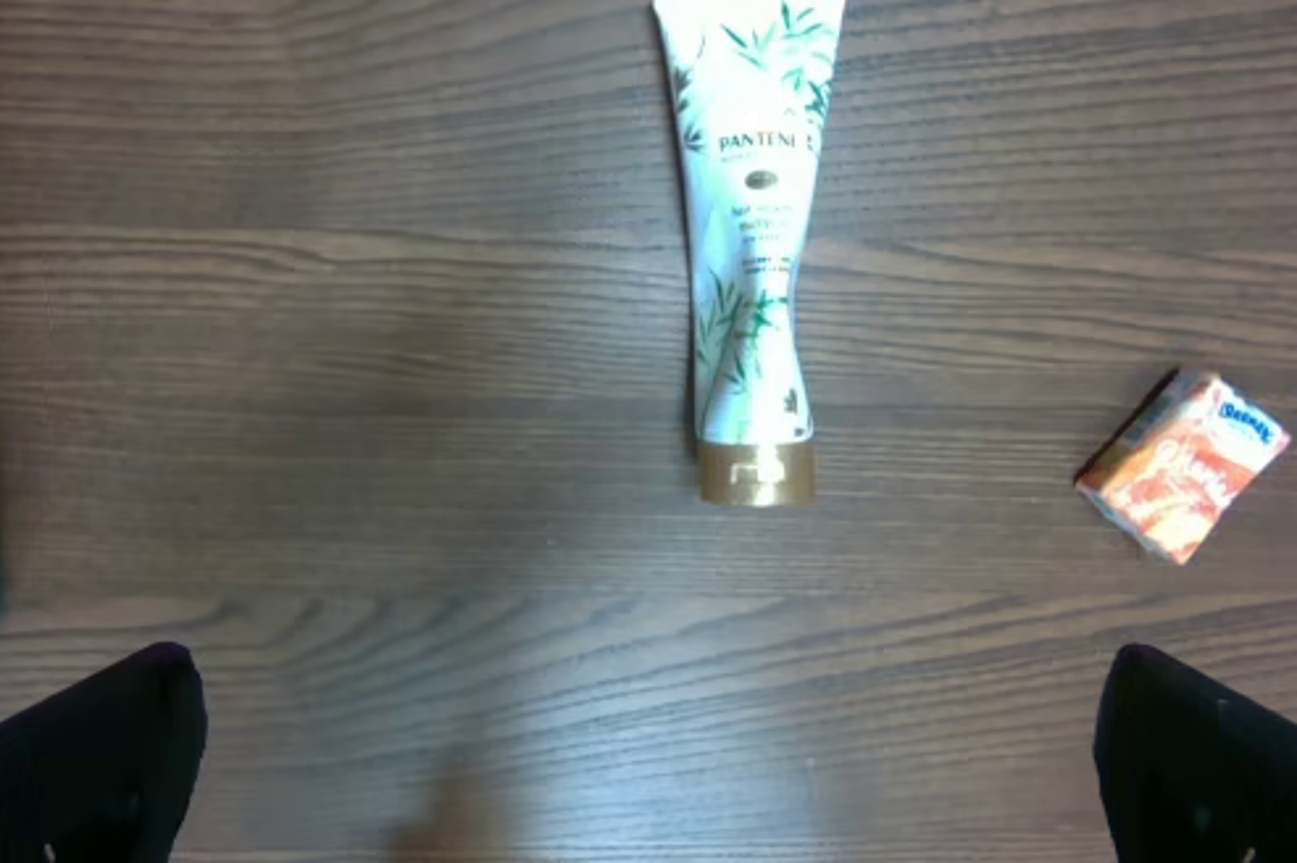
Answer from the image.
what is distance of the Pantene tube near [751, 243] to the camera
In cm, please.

Approximately 34.1 cm.

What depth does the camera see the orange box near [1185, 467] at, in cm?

Approximately 36.0 cm.

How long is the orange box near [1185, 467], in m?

Approximately 0.076 m.

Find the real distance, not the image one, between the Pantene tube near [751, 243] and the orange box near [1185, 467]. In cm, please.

Approximately 21.0 cm.

